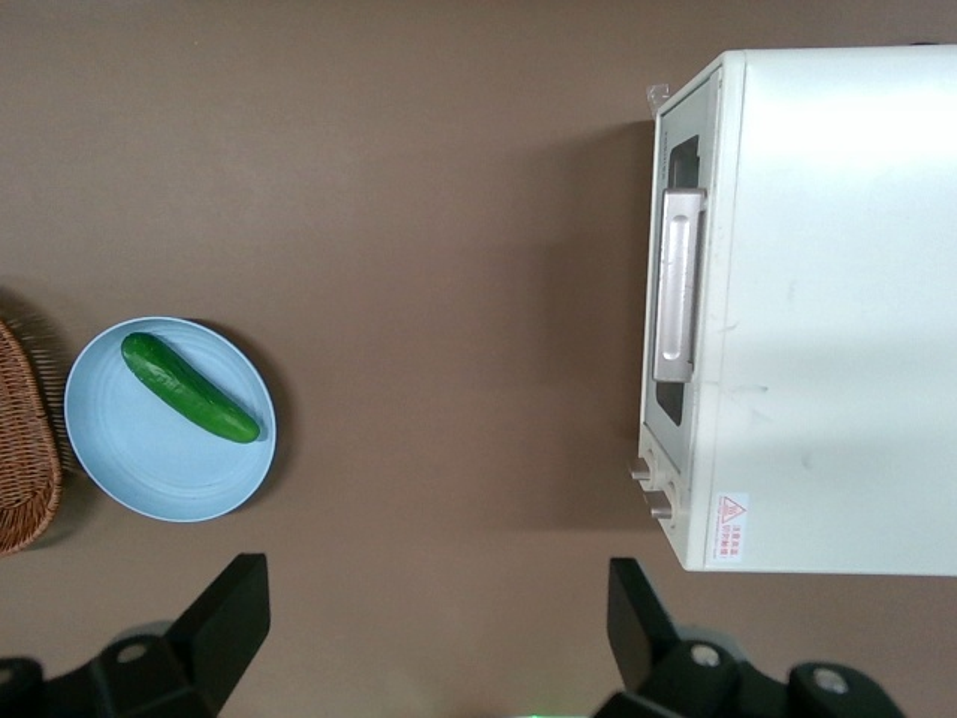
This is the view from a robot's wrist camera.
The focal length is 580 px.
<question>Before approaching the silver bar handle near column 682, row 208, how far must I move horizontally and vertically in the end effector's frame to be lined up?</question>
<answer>140 millimetres to the right; 124 millimetres up</answer>
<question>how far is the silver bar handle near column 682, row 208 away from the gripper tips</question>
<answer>~311 millimetres</answer>
